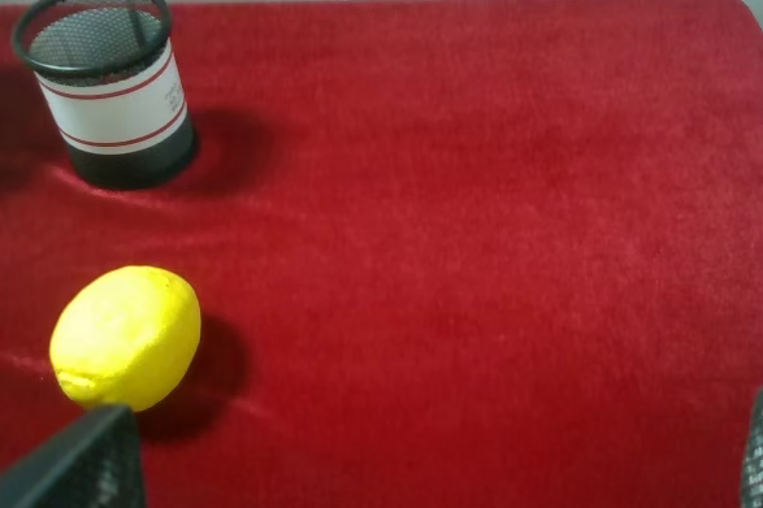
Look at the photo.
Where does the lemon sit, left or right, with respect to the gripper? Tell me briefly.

The lemon? left.

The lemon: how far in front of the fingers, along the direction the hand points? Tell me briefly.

That'd be 23.1 cm.

